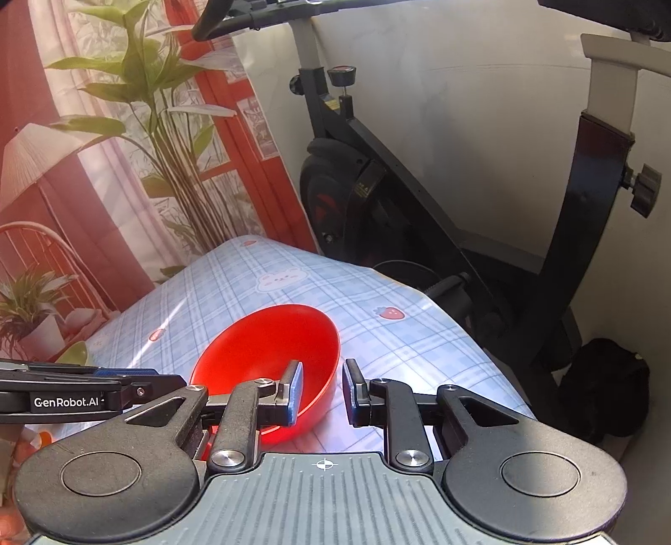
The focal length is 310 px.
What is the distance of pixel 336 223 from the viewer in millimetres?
820

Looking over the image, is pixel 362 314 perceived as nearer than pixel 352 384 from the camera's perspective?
No

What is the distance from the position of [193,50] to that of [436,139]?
64.4 cm

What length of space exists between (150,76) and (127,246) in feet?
1.208

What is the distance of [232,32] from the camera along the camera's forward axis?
0.481m

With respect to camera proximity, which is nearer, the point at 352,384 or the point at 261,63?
the point at 352,384

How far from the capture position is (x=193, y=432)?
0.070m

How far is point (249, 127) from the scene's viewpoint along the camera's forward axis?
1.964 ft

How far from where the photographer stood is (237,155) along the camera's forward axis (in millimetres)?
612

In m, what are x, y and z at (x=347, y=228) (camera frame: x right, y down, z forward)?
(0.059, -0.153, 0.737)

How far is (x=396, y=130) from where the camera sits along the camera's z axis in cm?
83.4

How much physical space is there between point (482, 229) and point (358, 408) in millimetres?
826

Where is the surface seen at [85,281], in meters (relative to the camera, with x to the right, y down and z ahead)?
(-0.533, -0.023, 0.555)

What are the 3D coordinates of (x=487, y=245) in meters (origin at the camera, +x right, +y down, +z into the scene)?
(0.281, -0.079, 0.479)

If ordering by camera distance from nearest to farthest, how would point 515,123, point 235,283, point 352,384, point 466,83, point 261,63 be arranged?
point 352,384
point 235,283
point 515,123
point 466,83
point 261,63

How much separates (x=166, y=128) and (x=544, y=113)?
76.4 cm

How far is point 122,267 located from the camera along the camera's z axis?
0.593 m

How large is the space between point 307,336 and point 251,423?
0.135m

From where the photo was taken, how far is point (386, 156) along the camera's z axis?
0.550 m

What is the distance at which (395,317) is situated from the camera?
29.8cm

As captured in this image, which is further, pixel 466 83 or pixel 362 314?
pixel 466 83

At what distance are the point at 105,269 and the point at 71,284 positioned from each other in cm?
9.8

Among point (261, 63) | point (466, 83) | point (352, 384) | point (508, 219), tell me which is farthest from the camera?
point (261, 63)
